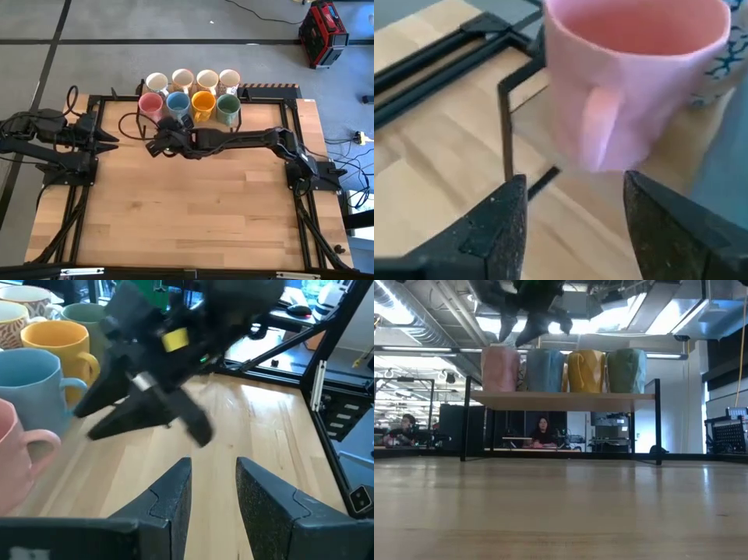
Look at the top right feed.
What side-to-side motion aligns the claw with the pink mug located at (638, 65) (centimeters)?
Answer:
right by 2.9
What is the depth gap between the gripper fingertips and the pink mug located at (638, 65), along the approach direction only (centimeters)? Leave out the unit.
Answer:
4.3
